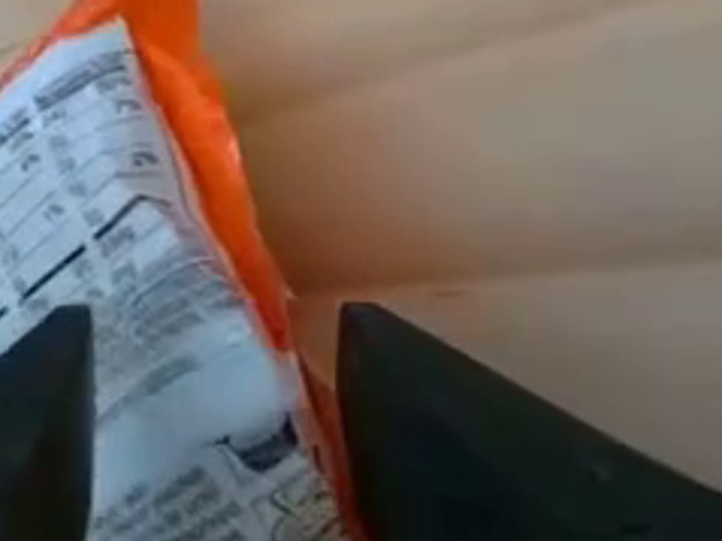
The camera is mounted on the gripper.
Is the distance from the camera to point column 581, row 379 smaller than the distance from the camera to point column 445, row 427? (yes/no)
no
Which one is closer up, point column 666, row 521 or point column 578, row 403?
point column 666, row 521
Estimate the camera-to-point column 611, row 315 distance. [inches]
around 5 inches
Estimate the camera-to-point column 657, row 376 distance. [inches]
around 5 inches
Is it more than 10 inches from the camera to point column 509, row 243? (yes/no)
no
